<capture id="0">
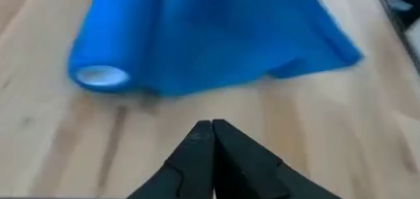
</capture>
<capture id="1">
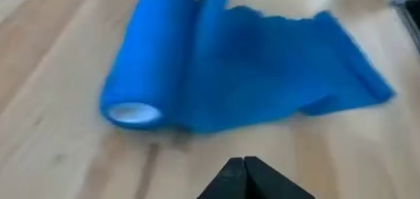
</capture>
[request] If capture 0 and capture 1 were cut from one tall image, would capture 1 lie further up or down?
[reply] up
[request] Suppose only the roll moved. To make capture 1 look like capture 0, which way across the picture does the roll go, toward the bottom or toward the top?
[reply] toward the top
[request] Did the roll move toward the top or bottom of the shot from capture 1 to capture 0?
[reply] top
